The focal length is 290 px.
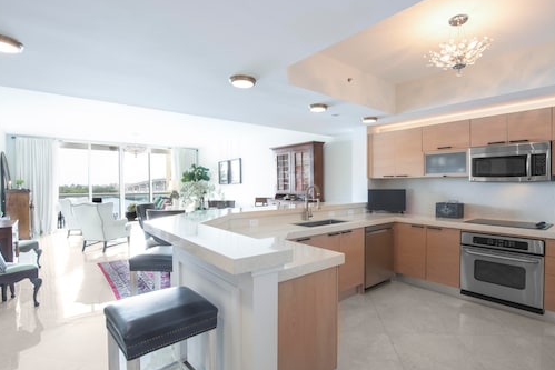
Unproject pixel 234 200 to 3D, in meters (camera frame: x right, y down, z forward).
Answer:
(-1.26, 0.48, 8.77)

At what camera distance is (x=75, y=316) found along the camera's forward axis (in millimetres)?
2978

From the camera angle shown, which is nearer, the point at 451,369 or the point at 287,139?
the point at 451,369

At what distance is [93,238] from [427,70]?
6273 mm

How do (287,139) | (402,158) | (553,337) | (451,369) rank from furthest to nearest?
(287,139), (402,158), (553,337), (451,369)

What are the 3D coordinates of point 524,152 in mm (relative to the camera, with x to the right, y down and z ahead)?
(2600, -336, 2891)

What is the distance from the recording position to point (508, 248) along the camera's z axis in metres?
2.78

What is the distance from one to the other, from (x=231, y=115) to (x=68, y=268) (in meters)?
3.50

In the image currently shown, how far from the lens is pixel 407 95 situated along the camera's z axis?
3.53m

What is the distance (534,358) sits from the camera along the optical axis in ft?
6.75

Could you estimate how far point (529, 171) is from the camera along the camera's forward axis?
285 centimetres

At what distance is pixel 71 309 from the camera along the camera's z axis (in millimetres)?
3138

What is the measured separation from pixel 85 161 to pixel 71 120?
3.10 metres

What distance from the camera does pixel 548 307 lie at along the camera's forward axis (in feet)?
8.34

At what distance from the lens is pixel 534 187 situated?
10.2 feet

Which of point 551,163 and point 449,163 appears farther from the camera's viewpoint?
point 449,163

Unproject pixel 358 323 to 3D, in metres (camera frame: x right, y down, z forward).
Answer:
(0.78, 1.32, 2.67)

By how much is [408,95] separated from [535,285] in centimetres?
242

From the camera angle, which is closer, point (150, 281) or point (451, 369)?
point (451, 369)

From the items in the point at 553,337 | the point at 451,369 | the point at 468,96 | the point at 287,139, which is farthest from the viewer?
the point at 287,139

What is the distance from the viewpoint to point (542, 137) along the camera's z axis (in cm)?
278

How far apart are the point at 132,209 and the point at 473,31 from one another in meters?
8.62

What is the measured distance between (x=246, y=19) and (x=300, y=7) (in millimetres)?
331
